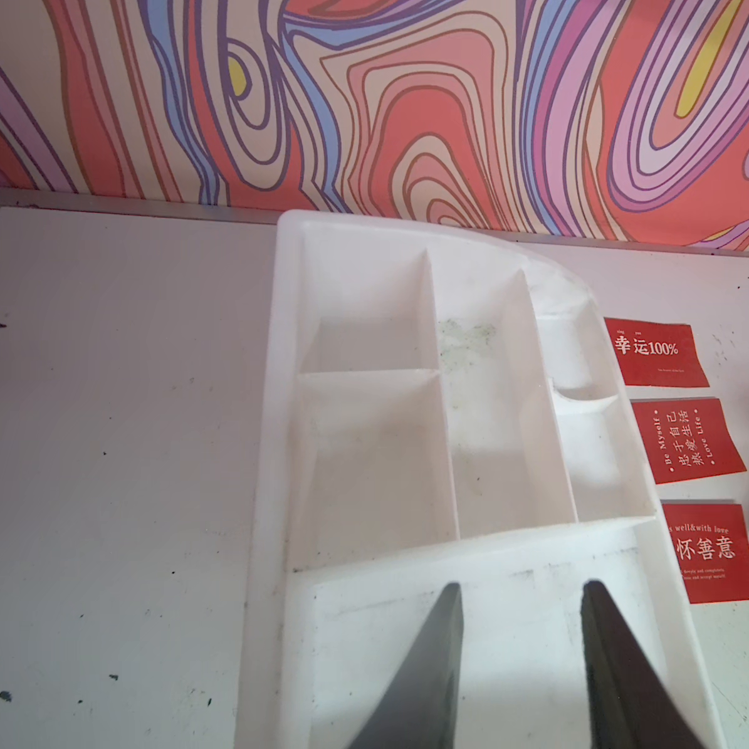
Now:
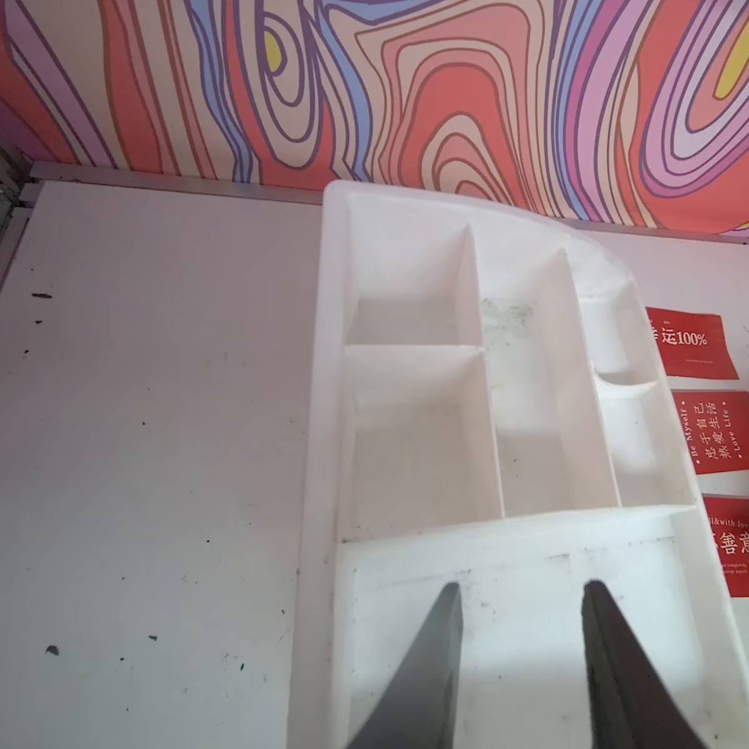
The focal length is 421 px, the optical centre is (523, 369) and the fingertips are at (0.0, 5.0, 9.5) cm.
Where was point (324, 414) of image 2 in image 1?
[275, 443]
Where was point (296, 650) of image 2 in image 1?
[243, 684]
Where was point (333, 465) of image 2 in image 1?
[282, 496]
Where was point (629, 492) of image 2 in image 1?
[589, 507]
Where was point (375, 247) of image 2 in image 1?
[333, 274]
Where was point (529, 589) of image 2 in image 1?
[493, 607]
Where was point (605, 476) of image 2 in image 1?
[562, 492]
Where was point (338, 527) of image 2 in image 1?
[289, 556]
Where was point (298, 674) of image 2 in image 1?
[244, 708]
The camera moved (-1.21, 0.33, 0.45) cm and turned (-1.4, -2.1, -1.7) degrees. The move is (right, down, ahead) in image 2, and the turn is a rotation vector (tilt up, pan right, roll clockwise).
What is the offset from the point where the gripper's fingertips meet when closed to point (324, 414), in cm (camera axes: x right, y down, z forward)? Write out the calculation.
In image 1: (275, 443)
Lens distortion: small
Without the rotation = (275, 443) rotated by (1.4, 2.1, 1.7) degrees = (294, 424)
Shift in x = 294 - 324 = -30 px
Pixels from centre = 294 - 523 = -229 px
Depth = (focal length * move right - pixels from centre * move ahead) / shift = (421 * (-1.21) - (-229) * 0.45) / (-30) = (-509.41 - (-103.05)) / (-30) = -406.36 / (-30) = 13.5 cm
Right of the camera = (x - centre x) * depth / focal length = (324 - 523) * 13.5 / 421 = -6.4 cm
Down from the camera = (y - centre y) * depth / focal length = (414 - 369) * 13.5 / 421 = 1.4 cm
Offset = (right, down, depth) - fingertips = (-6.4, 1.4, 13.5) - (0.0, 5.0, 9.5) = (-6.4, -3.6, 4.0) cm
Between the fingers? no
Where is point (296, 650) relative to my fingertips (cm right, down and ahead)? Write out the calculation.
In image 1: (243, 684)
Lens distortion: small
Without the rotation = (243, 684) rotated by (1.4, 2.1, 1.7) degrees = (261, 653)
Shift in x = 261 - 296 = -35 px
Pixels from centre = 261 - 523 = -262 px
Depth = (focal length * move right - pixels from centre * move ahead) / shift = (421 * (-1.21) - (-262) * 0.45) / (-35) = (-509.41 - (-117.9)) / (-35) = -391.51 / (-35) = 11.2 cm
Right of the camera ≈ -6.1 cm
Down from the camera ≈ 7.0 cm
Offset = (right, down, depth) - fingertips = (-6.1, 7.0, 11.2) - (0.0, 5.0, 9.5) = (-6.1, 2.0, 1.7) cm
Between the fingers? no
